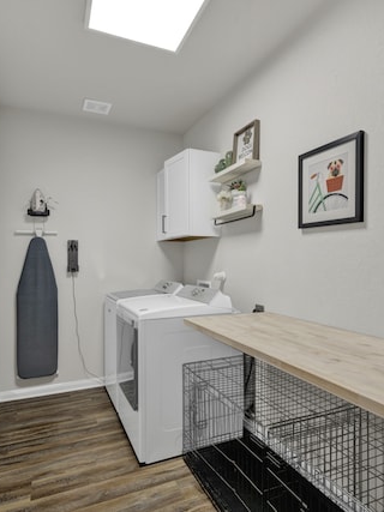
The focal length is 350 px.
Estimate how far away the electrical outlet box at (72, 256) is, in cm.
324.0
